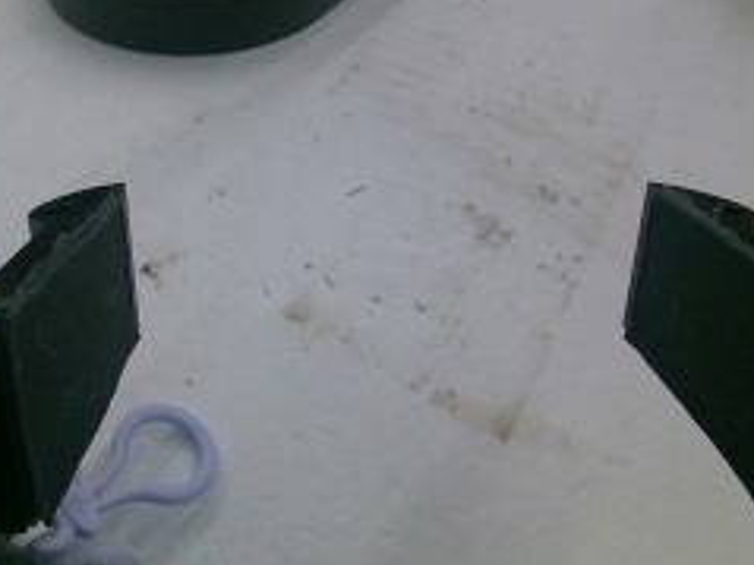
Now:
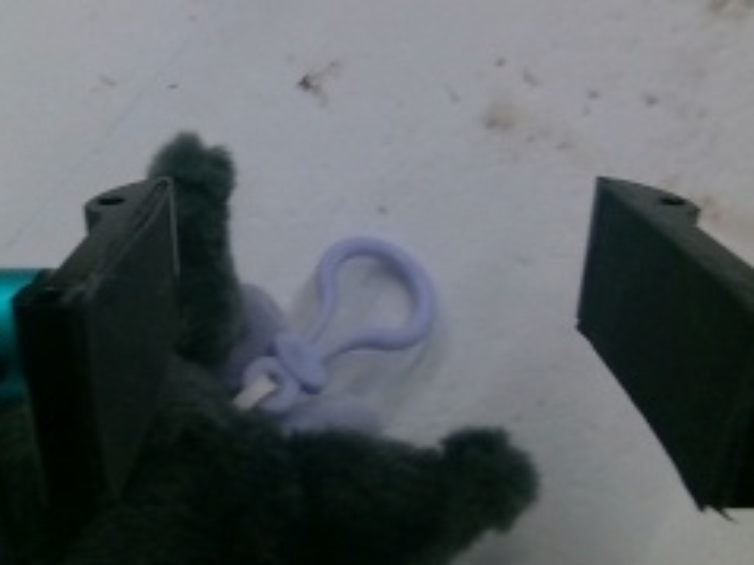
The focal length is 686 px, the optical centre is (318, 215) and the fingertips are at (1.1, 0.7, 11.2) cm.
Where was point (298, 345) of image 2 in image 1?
[81, 495]
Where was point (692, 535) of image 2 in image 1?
out of view
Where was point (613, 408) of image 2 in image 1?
out of view
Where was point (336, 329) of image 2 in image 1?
[126, 483]
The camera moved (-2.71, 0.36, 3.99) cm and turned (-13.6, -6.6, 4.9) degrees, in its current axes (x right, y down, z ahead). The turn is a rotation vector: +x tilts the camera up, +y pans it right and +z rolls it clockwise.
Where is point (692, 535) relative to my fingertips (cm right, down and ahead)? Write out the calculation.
Same point in image 1: out of view, so can't triangulate
Depth by eye ≈ 12.6 cm
Right of the camera = (x - centre x) · depth / focal length = (692 - 318) · 12.6 / 686 = 6.9 cm
Down from the camera = (y - centre y) · depth / focal length = (535 - 215) · 12.6 / 686 = 5.9 cm
From the fingertips = (right, down, depth) - fingertips = (6.9, 5.9, 12.6) - (1.1, 0.7, 11.2) = (5.8, 5.2, 1.4) cm
Would the fingertips close on that exact spot? no
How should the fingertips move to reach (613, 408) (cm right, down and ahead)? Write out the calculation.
Same point in image 1: out of view, so can't triangulate
Depth by eye ≈ 13.8 cm
Right of the camera = (x - centre x) · depth / focal length = (613 - 318) · 13.8 / 686 = 5.9 cm
Down from the camera = (y - centre y) · depth / focal length = (408 - 215) · 13.8 / 686 = 3.9 cm
From the fingertips = (right, down, depth) - fingertips = (5.9, 3.9, 13.8) - (1.1, 0.7, 11.2) = (4.8, 3.2, 2.6) cm
Would the fingertips close on that exact spot? no
